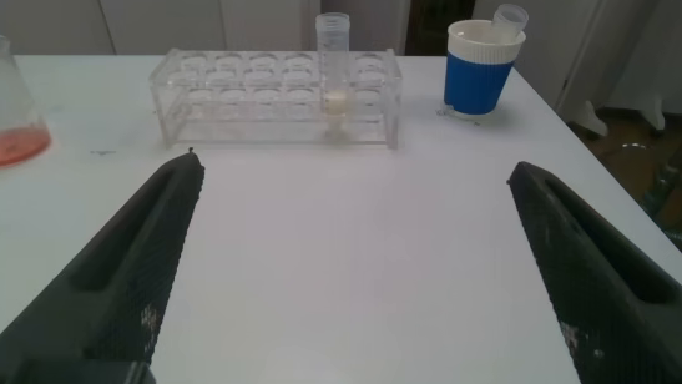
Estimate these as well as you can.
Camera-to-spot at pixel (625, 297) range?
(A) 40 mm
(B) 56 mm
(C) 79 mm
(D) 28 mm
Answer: (C)
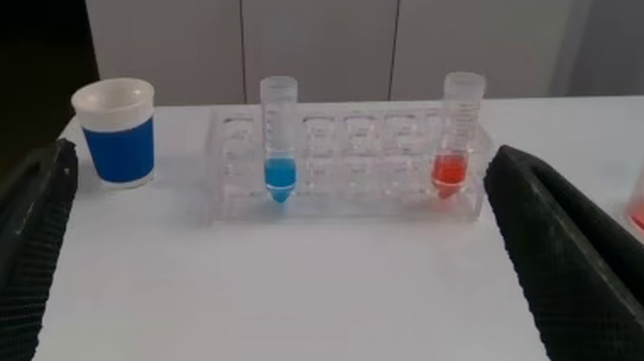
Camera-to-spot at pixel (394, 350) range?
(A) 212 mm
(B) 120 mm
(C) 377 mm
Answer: (C)
